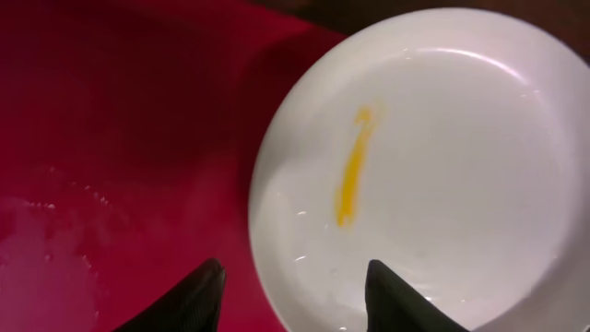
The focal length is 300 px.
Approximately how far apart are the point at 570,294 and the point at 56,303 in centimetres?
26.8

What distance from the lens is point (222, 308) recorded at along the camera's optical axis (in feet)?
0.518

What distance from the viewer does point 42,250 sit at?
0.491 ft

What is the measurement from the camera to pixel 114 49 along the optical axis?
0.517ft

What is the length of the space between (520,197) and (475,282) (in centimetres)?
5.3

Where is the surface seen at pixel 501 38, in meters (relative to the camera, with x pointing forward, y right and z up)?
(0.150, 0.106, 0.064)

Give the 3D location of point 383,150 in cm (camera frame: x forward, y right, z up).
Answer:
(15.7, 4.8, 0.7)

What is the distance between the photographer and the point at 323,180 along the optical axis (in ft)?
0.491

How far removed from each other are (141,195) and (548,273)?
225 millimetres

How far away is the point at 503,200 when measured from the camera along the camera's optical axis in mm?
163

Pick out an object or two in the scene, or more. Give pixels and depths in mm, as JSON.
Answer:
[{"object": "tray", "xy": [110, 138], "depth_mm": 156}]

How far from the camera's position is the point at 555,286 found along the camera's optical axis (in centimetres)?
16.2

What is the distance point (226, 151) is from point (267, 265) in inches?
2.48

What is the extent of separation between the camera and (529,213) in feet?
0.537

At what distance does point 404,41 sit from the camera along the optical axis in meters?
0.148
